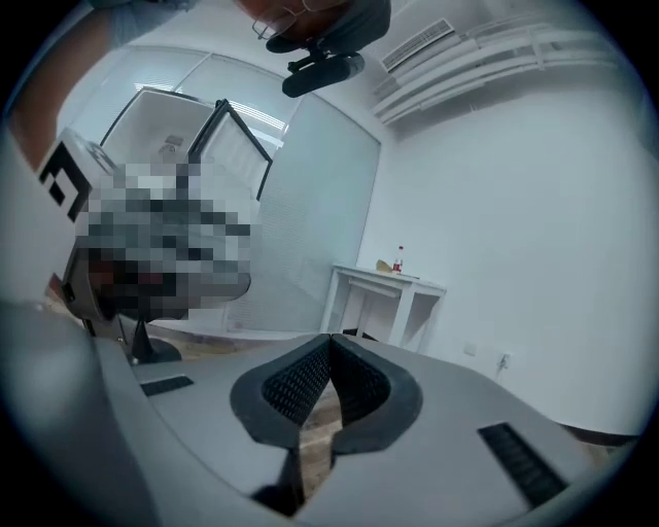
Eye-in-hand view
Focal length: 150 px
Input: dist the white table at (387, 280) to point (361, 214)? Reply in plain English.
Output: The direct distance between the white table at (387, 280) and point (361, 214) works out to 95 cm.
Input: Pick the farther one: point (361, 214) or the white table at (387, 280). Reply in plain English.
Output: Of point (361, 214) and the white table at (387, 280), the more distant from the viewpoint is point (361, 214).
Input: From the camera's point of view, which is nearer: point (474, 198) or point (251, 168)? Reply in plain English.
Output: Comparing how far point (474, 198) and point (251, 168) are from the camera, the nearer is point (251, 168).
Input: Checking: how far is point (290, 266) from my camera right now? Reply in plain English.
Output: Seen from the camera, point (290, 266) lies at a depth of 125 cm.
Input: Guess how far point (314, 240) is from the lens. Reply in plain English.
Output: Measured from the camera, point (314, 240) is 136 cm away.
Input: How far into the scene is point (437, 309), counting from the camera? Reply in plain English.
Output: Point (437, 309) sits 106 cm from the camera.
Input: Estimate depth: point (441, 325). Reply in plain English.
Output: The depth of point (441, 325) is 102 cm.
